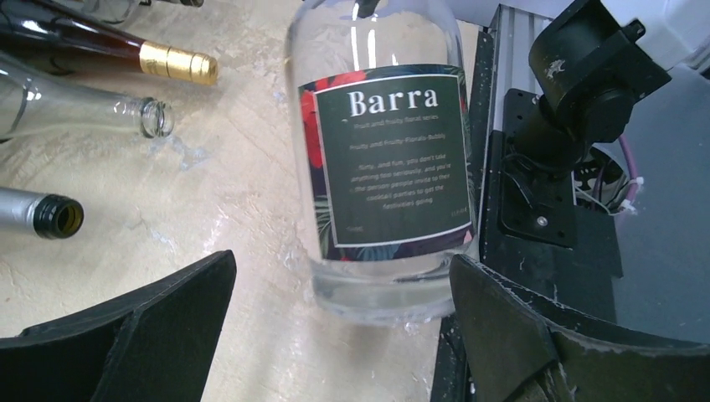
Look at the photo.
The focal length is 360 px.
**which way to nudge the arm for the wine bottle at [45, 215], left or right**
left

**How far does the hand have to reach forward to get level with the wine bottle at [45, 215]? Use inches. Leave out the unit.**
2.4

